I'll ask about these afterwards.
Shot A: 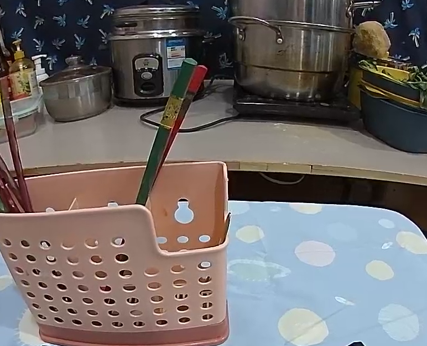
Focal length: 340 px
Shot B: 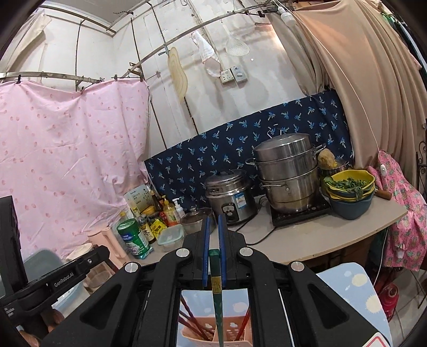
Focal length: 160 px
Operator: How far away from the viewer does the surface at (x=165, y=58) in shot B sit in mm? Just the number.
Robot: 1045
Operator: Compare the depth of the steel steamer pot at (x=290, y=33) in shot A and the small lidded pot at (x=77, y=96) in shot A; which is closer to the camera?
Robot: steel steamer pot
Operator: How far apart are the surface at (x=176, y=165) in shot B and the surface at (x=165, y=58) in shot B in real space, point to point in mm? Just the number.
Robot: 910
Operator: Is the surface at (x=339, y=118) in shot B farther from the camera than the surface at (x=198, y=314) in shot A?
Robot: yep
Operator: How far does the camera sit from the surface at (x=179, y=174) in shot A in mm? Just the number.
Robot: 269
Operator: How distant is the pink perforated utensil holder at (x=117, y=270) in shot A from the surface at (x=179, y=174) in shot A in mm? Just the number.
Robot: 88
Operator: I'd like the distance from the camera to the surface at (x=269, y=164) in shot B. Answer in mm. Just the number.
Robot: 656
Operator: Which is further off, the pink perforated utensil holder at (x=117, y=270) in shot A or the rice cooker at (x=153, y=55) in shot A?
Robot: rice cooker
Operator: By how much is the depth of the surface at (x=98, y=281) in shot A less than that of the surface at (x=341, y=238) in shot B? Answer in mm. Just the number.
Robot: 205
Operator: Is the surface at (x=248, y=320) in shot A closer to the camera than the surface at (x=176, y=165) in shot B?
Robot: yep
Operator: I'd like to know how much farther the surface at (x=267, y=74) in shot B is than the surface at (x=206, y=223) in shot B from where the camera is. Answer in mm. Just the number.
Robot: 828
